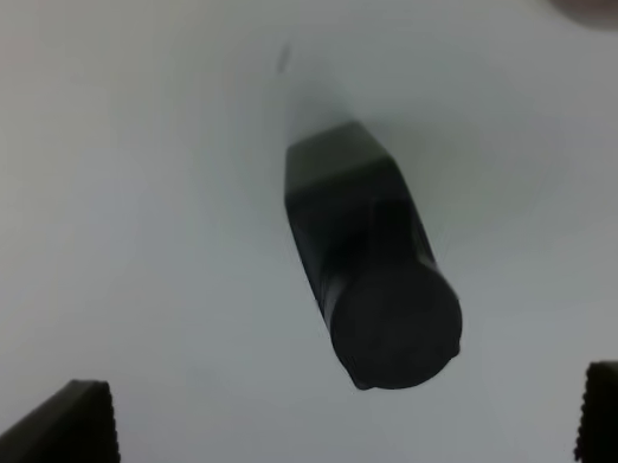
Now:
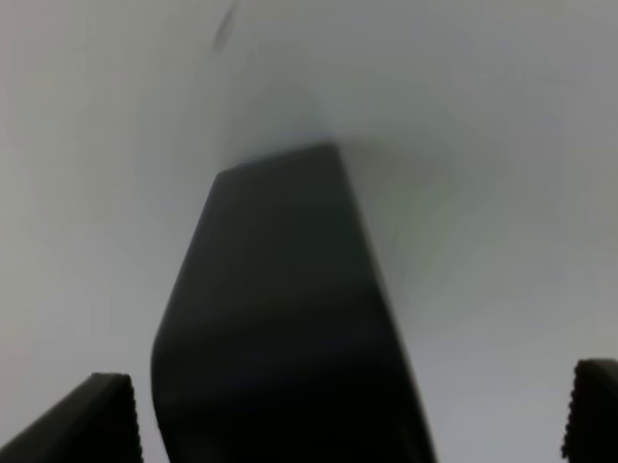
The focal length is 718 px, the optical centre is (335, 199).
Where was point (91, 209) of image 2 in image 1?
[208, 186]
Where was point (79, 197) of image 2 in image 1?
[200, 178]
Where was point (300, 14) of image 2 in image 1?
[329, 55]
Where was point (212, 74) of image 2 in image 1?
[278, 95]
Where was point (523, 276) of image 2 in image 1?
[489, 215]
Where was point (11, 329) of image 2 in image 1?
[160, 268]
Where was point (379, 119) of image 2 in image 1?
[384, 116]
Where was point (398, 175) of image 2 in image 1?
[399, 152]
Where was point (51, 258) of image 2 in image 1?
[184, 219]
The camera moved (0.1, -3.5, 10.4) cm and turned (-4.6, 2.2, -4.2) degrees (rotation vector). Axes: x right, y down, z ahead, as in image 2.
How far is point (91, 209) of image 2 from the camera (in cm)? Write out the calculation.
Match in image 1: (208, 186)
Lens distortion: small
Corrected for the turn = (208, 186) rotated by (4.6, -2.2, 4.2) degrees = (182, 117)
Disparity in y = 117 - 209 = -92 px
Pixels from centre = 117 - 199 = -82 px
Depth = (focal length · move down - pixels from centre · move ahead) / disparity = (718 · (-3.5) - (-82) · 10.4) / (-92) = (-2513 - (-852.8)) / (-92) = -1660.2 / (-92) = 18.0 cm
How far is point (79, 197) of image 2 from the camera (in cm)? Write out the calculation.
Match in image 1: (200, 178)
Lens distortion: small
Corrected for the turn = (200, 178) rotated by (4.6, -2.2, 4.2) degrees = (174, 109)
Disparity in x = 174 - 79 = 95 px
Pixels from centre = 174 - 335 = -161 px
Depth = (focal length · move right - pixels from centre · move ahead) / disparity = (718 · 0.1 - (-161) · 10.4) / 95 = (71.8 - (-1674.4)) / 95 = 1746.2 / 95 = 18.4 cm
